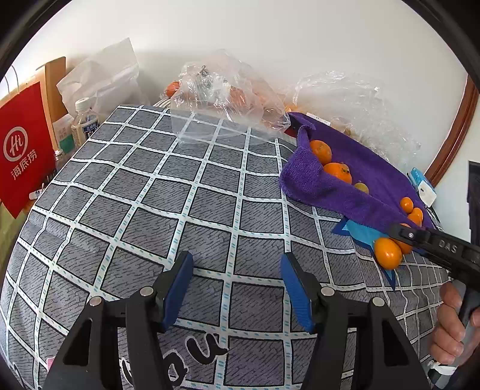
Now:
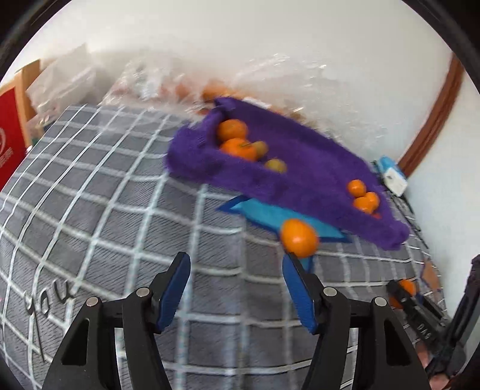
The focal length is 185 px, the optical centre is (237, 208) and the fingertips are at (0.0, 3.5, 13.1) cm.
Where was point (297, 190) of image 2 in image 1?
[380, 211]
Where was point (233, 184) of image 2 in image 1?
[337, 207]
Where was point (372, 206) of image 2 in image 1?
[419, 220]
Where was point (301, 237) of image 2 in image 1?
[393, 253]
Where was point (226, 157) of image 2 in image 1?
[338, 182]
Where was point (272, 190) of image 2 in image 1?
[367, 212]
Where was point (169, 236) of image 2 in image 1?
[310, 262]
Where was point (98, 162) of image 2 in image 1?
[192, 177]
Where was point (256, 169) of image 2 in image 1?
[360, 194]
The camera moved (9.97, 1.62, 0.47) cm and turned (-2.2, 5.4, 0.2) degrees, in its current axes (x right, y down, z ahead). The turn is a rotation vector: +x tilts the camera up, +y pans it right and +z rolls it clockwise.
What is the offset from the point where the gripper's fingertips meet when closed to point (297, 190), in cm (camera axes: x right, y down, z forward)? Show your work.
In image 1: (380, 211)
Lens distortion: too large to triangulate
Depth by eye ≈ 18.5 cm
Right of the camera ≈ 6.3 cm
Down from the camera ≈ -1.8 cm
Offset = (right, down, depth) - fingertips = (6.3, -1.8, 18.5) - (0.0, 3.5, 13.1) = (6.3, -5.3, 5.4) cm
Would the fingertips close on that exact spot? no
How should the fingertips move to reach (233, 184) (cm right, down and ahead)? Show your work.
In image 1: (337, 207)
Lens distortion: too large to triangulate
Depth by eye ≈ 19.0 cm
Right of the camera = (x - centre x) × depth / focal length = (233 - 237) × 19.0 / 185 = -0.4 cm
Down from the camera = (y - centre y) × depth / focal length = (184 - 208) × 19.0 / 185 = -2.5 cm
Offset = (right, down, depth) - fingertips = (-0.4, -2.5, 19.0) - (0.0, 3.5, 13.1) = (-0.4, -6.0, 5.9) cm
Would the fingertips close on that exact spot? no
